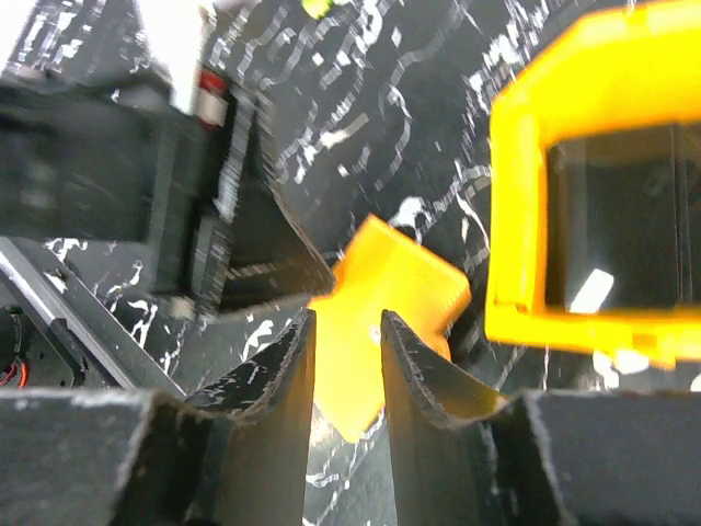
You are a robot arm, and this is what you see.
Please tell me whether the small orange tray located at <515, 220> or the spot at <200, 241> is farther from the camera.
small orange tray located at <515, 220>
Determine whether the spot at <76, 149> or the spot at <464, 353> is closer to the camera.
spot at <76, 149>
quick check: the spot at <390, 217> or the spot at <561, 123> closer to cam?
spot at <561, 123>
What is the true 3D distance from the small orange tray located at <515, 220> to the spot at <326, 328> in cm? Number only.
11.9
Estimate the camera's range to the spot at <326, 328>. I need it in cm. Number only.
25.0
How far would I have to move to get from the spot at <561, 123> to the spot at <200, 241> in a straight line in cm? Number only.
18.6
What's the camera's distance to the spot at <211, 427> in cm? Number only.
4.3
